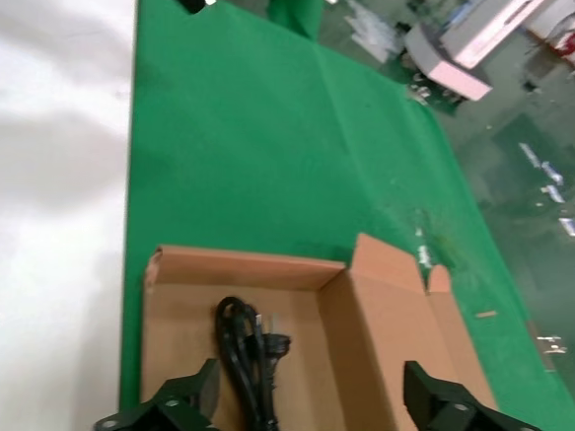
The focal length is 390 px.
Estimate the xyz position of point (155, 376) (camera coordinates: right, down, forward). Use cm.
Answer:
(-9.5, 11.5, 27.5)

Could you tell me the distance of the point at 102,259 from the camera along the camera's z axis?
301mm

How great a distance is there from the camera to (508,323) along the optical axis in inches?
21.32

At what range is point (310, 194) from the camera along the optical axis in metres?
0.47

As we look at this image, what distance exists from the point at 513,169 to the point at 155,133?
10.434ft

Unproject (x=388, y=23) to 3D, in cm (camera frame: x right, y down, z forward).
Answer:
(85.8, -164.0, 328.4)

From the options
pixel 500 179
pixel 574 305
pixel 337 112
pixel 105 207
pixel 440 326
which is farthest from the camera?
pixel 500 179

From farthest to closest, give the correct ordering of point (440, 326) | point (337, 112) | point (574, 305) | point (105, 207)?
1. point (574, 305)
2. point (337, 112)
3. point (440, 326)
4. point (105, 207)

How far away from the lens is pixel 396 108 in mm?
727

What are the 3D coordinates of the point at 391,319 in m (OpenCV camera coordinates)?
(0.102, 0.102, 0.376)

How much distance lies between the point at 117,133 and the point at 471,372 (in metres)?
0.47

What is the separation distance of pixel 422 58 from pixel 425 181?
249.8cm

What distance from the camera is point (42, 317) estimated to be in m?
0.26

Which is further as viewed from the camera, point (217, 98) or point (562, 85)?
point (562, 85)

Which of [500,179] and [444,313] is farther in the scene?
[500,179]

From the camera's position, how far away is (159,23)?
49.1 centimetres

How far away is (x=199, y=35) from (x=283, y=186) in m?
0.25

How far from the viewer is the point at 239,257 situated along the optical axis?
12.20 inches

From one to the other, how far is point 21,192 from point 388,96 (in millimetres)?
629

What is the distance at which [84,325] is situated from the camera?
0.882ft

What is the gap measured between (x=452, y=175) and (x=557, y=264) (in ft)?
7.62

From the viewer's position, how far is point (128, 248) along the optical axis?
0.32 m

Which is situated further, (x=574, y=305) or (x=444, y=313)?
(x=574, y=305)
